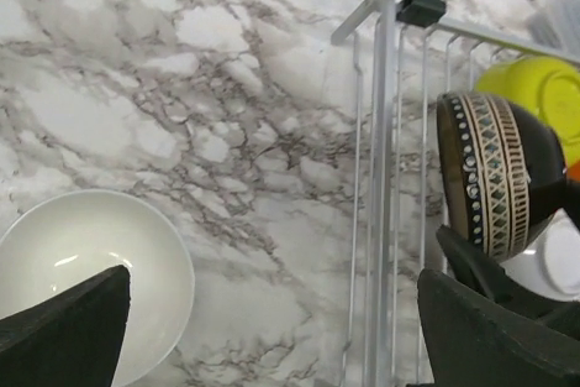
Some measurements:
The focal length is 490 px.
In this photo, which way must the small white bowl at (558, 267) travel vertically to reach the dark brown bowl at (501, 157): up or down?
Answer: Up.
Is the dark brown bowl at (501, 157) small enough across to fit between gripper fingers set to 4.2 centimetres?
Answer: No.
